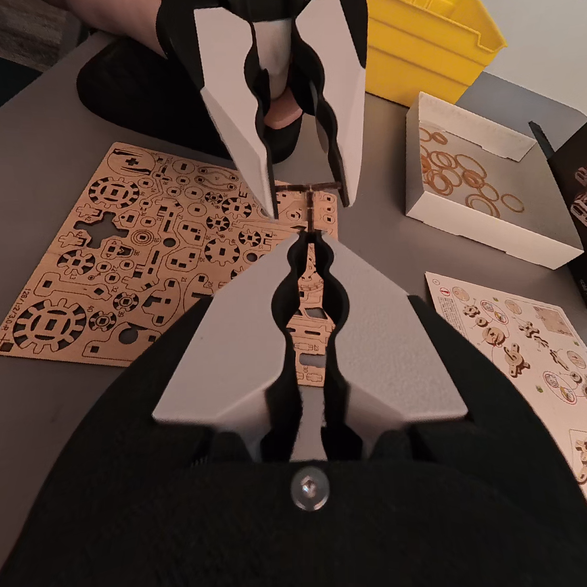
Q: Depth estimate for the yellow plastic bin at (427, 42), please. Give it in centimetres. Round it. Leave out the unit.
A: 32
Q: Depth estimate for the pale plywood sheet at (104, 260), please. Give it in centimetres. Round it. Leave out the unit.
A: 20
Q: Depth estimate for the glossy instruction booklet at (536, 356), please. Give it in centimetres. Round it. Leave out the unit.
A: 24
Q: Depth estimate for the thin wooden pin at (309, 209), please. Give it in centimetres. Round it. Leave out the unit.
A: 15
Q: Depth estimate for the spot at (96, 18), please. Give it in centimetres. Round it. Leave out the unit.
A: 29
